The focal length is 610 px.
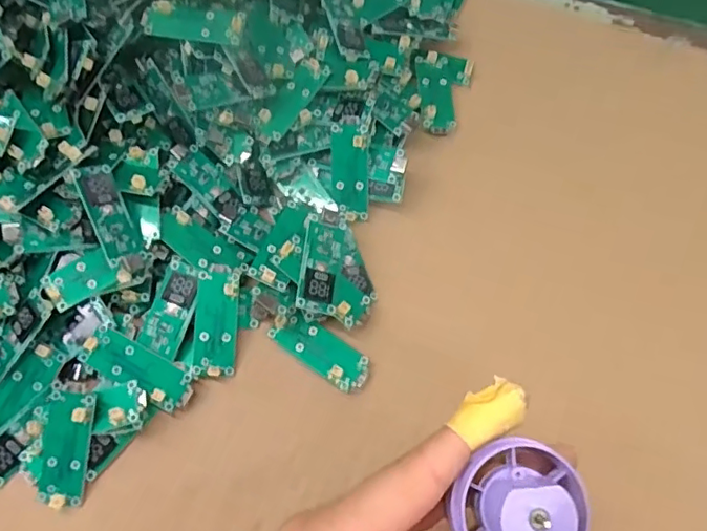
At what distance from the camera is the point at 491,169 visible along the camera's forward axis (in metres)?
0.332

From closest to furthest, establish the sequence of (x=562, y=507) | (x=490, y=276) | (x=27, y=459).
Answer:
(x=562, y=507) < (x=27, y=459) < (x=490, y=276)

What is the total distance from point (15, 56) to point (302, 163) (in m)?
0.144

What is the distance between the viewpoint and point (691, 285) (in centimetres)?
30.6

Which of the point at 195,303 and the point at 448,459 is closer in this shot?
the point at 448,459

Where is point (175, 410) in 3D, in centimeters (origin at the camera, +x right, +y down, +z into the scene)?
(-8.0, 6.5, 27.4)

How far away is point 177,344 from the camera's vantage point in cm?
28.3

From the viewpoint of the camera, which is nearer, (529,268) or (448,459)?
(448,459)

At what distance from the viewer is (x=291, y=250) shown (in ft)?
0.928

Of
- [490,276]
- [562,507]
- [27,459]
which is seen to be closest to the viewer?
[562,507]

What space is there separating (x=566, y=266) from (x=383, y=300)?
9.8cm

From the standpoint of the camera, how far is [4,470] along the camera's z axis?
0.873ft

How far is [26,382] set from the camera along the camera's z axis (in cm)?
27.4

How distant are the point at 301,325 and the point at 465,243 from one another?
0.318 feet

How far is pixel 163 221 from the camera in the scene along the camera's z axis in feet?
0.960

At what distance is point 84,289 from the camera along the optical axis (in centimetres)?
28.0

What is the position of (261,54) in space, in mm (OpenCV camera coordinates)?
(-48, -111, 321)

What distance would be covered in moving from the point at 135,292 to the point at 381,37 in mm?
192

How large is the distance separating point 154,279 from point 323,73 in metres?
0.136

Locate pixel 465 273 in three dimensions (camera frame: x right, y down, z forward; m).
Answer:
(0.057, 0.004, 0.313)

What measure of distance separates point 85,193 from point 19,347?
74 mm

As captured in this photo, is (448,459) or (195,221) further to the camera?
(195,221)

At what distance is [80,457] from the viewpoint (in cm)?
26.1
